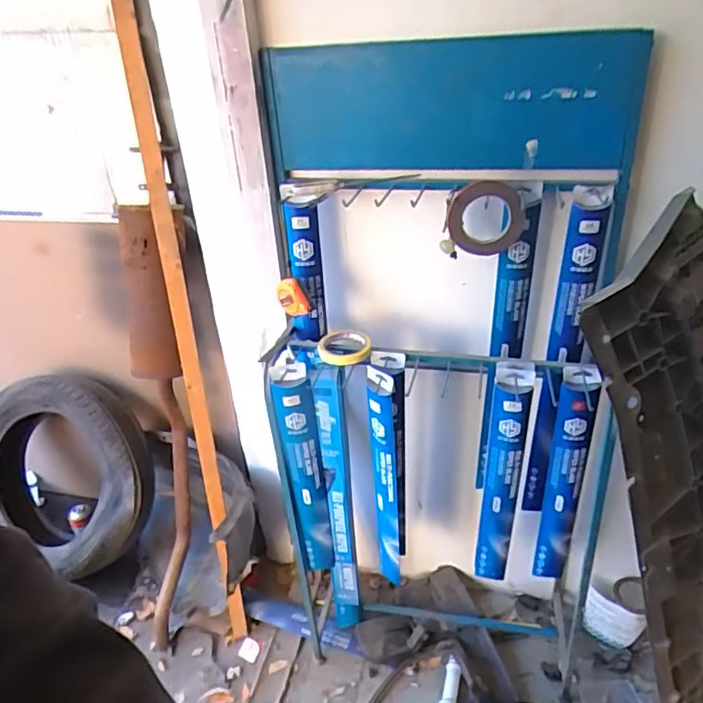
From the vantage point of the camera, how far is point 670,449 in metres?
0.98

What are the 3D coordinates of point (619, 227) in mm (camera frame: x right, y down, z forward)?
(450, -208, 991)

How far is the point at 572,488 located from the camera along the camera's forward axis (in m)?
1.13

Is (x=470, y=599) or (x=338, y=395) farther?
(x=470, y=599)

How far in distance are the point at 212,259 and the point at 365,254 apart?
37.3cm

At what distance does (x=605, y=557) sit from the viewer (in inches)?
56.25

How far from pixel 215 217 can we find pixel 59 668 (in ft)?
3.30

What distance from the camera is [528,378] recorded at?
0.99m

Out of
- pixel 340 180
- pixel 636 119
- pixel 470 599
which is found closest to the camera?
pixel 636 119

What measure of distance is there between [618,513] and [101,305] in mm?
1387

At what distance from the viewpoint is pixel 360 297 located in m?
1.18

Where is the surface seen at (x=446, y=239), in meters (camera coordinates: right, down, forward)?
(0.163, -0.192, 1.017)

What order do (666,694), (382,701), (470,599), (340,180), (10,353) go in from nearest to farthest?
(340,180)
(666,694)
(382,701)
(470,599)
(10,353)

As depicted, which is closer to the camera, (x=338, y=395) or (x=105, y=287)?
(x=338, y=395)

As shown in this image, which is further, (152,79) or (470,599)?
(470,599)

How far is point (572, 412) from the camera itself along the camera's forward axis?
1017 mm

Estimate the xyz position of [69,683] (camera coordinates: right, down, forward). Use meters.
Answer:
(-0.135, 0.159, 0.284)

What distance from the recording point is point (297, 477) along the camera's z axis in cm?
117.8

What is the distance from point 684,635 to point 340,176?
109.0cm

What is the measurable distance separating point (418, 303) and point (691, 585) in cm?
72.5

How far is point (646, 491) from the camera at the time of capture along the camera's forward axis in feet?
3.23

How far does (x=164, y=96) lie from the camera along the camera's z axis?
1149 mm

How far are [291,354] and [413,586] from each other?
84.1 centimetres
